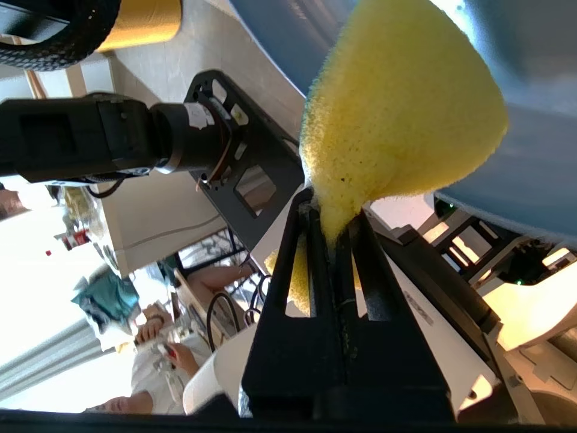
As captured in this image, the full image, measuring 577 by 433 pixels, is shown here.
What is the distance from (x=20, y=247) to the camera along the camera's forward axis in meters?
3.595

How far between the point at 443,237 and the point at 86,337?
4.684 meters

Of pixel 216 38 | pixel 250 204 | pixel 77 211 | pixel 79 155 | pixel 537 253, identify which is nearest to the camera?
pixel 79 155

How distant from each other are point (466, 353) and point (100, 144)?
420mm

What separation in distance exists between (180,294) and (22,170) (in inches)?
70.17

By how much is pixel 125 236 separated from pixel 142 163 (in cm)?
126.5

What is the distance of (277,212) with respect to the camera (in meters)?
0.475

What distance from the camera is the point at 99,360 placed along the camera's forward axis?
447.5cm

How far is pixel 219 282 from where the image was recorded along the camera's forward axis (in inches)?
87.81

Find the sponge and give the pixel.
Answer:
[401, 120]

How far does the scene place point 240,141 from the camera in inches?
19.72

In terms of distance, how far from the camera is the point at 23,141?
0.342 meters

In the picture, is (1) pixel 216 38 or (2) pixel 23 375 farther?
(2) pixel 23 375

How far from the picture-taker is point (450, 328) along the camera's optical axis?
0.396m

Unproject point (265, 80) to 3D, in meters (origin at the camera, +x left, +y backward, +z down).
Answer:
(0.106, -1.781, -0.622)

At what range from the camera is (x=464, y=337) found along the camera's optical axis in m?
0.393

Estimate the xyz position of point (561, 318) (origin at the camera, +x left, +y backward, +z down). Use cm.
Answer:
(-64.4, -90.7, 24.1)
